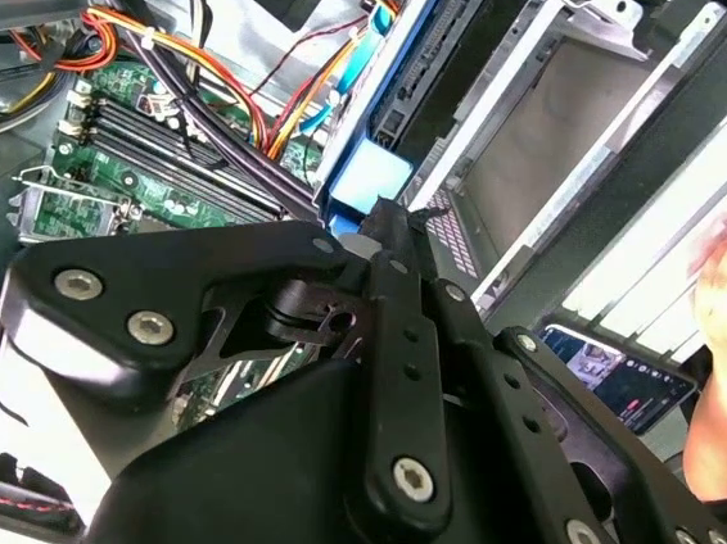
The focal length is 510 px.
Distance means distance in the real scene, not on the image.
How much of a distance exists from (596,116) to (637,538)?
0.187 meters

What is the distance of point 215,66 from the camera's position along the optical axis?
0.232 m

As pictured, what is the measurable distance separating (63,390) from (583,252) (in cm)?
17.5

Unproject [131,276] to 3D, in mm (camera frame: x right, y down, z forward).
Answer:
(-36, 1, 77)

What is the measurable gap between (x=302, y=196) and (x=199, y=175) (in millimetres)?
102

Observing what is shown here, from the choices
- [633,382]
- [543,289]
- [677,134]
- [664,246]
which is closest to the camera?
[677,134]

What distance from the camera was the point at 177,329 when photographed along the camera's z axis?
7.3 centimetres

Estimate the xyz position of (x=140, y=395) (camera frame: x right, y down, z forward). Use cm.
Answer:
(-3.0, 1.7, 6.8)

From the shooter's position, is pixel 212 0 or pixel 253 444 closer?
pixel 253 444

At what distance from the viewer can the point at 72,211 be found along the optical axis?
351 mm

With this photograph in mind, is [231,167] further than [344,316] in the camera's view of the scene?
Yes

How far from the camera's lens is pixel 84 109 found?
0.303 meters

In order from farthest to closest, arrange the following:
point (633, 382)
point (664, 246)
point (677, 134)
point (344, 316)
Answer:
point (633, 382) → point (664, 246) → point (677, 134) → point (344, 316)

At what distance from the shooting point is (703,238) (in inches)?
15.10

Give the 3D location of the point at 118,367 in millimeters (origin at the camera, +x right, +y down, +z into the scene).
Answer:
(-32, 12, 65)

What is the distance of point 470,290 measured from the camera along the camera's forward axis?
0.714 ft

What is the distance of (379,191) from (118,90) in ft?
0.695

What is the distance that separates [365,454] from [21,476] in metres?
0.328

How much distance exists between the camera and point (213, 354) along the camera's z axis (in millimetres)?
99

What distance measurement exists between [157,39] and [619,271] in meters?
0.357

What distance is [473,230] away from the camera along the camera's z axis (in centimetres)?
28.8

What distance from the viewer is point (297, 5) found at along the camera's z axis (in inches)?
4.59

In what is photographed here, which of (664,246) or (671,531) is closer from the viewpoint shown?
(671,531)
